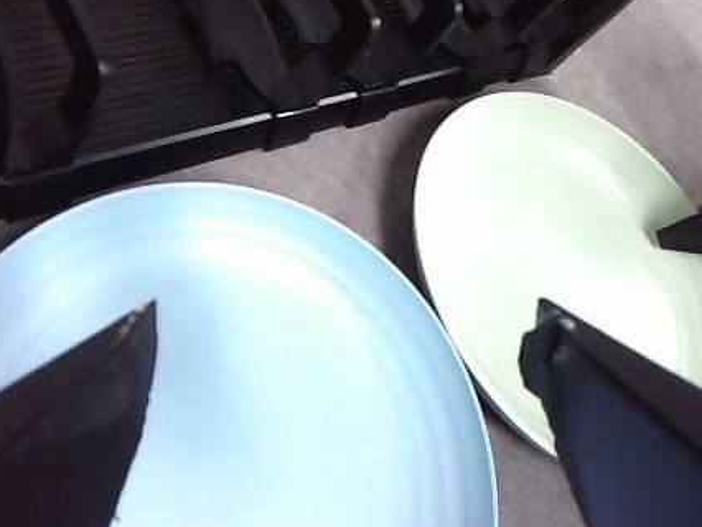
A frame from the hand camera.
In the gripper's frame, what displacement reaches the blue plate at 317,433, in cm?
Left by 1.1 centimetres / down by 12.2 centimetres / forward by 12.0 centimetres

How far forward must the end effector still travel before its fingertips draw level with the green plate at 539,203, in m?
Roughly 0.260 metres

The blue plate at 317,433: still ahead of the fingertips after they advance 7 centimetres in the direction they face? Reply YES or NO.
YES

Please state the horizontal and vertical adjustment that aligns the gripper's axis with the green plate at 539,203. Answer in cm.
Right by 10.5 centimetres / down by 8.4 centimetres

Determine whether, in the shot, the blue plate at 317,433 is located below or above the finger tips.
Below

